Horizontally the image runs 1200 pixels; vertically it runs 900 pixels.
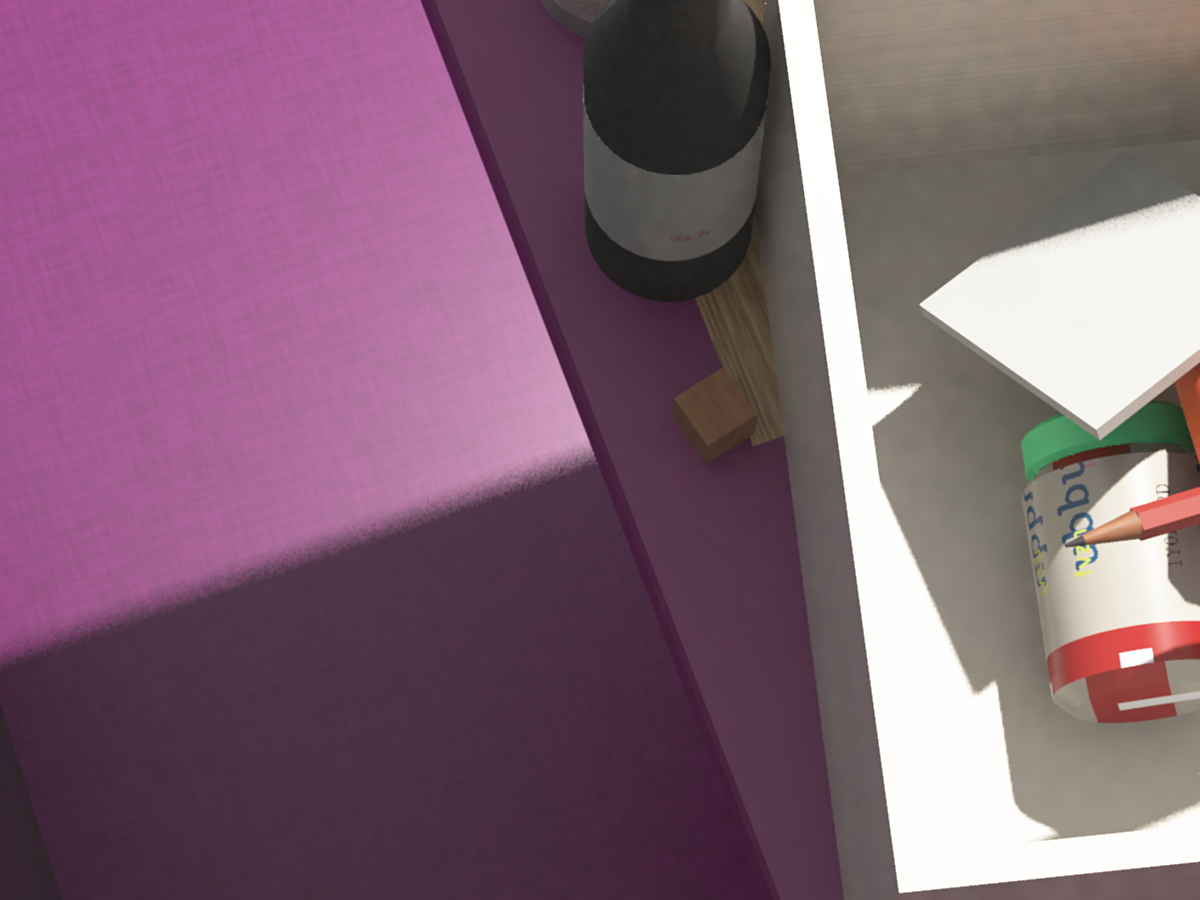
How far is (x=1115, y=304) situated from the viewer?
109.7 cm

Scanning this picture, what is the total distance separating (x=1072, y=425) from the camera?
3.637ft

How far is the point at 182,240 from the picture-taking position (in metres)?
1.998

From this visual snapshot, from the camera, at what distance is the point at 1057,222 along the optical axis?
3.715ft

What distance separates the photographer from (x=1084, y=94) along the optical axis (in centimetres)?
115.3

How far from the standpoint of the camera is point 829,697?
1.099 m

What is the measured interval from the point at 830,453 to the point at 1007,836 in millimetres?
179

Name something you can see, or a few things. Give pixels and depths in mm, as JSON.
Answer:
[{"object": "jar", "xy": [1115, 590], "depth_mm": 1085}]

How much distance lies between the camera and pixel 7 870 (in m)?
1.639

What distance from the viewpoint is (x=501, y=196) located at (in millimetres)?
1209

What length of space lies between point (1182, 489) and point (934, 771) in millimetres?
128

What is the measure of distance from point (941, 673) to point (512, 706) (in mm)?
789

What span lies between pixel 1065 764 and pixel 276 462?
2.951ft

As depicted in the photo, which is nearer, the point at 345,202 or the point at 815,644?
the point at 815,644

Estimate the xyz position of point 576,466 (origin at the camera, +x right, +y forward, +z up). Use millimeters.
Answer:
(-14, 1954, -10)

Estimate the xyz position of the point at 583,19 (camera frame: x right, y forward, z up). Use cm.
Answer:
(-0.6, 120.4, 15.5)

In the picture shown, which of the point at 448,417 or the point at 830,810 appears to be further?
the point at 448,417

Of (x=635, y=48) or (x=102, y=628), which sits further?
(x=102, y=628)
